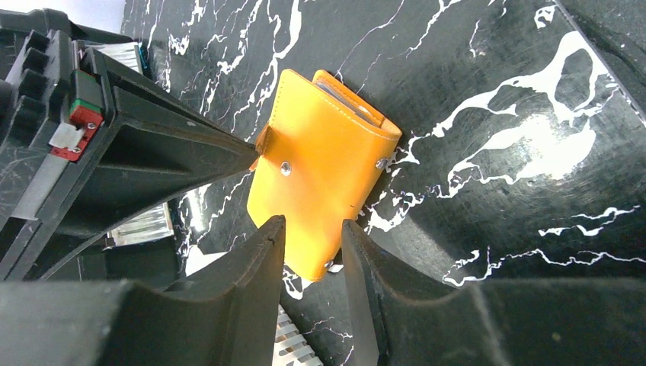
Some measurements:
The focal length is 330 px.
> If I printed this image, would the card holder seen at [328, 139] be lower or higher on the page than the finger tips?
higher
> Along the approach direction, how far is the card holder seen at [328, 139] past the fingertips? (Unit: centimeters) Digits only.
4.5
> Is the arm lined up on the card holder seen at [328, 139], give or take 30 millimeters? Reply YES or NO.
YES
